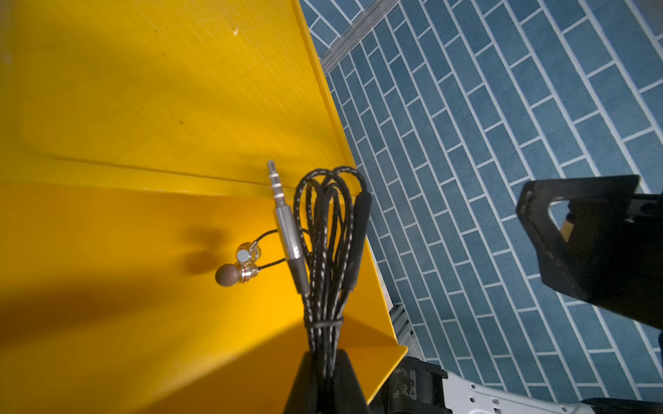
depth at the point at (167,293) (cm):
12.6
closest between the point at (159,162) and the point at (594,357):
point at (159,162)
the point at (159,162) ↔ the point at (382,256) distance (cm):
67.7
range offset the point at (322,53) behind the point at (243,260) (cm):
56.5
